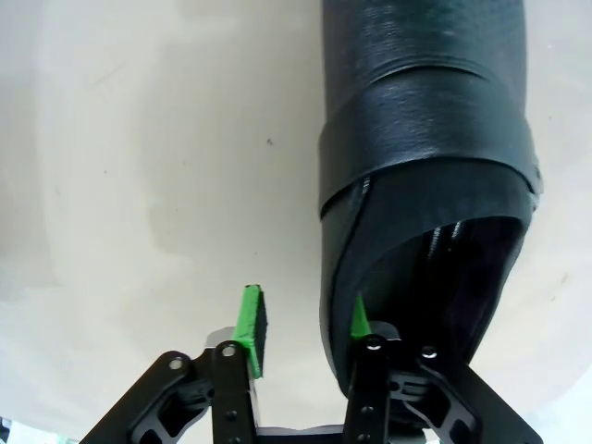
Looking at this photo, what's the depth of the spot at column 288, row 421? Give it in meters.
0.291 m
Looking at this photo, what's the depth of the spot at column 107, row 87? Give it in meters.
0.132 m
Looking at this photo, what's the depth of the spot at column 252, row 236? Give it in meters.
0.181 m
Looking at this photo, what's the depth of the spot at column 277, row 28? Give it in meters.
0.127 m
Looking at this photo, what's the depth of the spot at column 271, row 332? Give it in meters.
0.221 m
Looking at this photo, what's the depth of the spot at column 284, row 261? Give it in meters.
0.191 m
